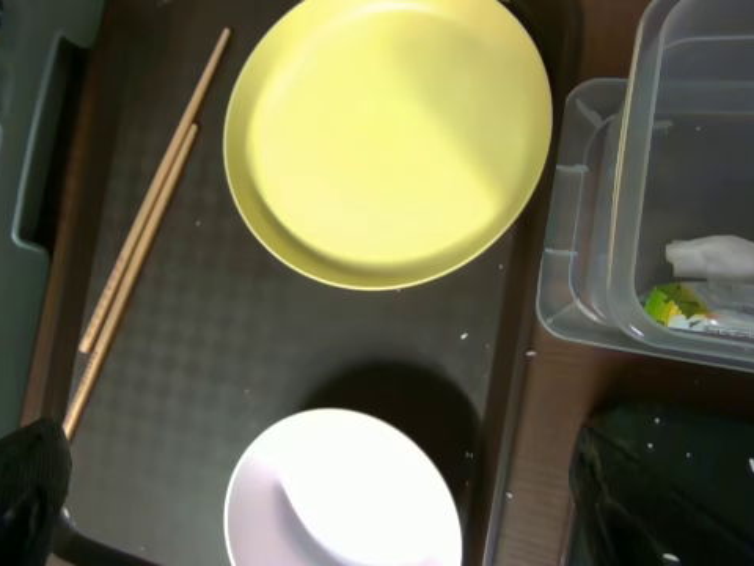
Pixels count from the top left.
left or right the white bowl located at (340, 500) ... Right
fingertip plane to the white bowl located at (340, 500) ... 14.2 cm
